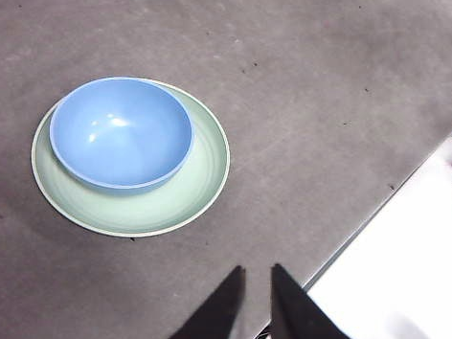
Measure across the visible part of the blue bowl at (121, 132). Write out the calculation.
Real size ≈ 13.4 cm
Edges: (59, 103), (181, 164)
Size in pixels = √((181 - 59)² + (164 - 103)²) = 136 px
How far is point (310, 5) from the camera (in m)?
0.709
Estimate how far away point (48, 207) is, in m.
0.439
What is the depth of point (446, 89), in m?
0.679
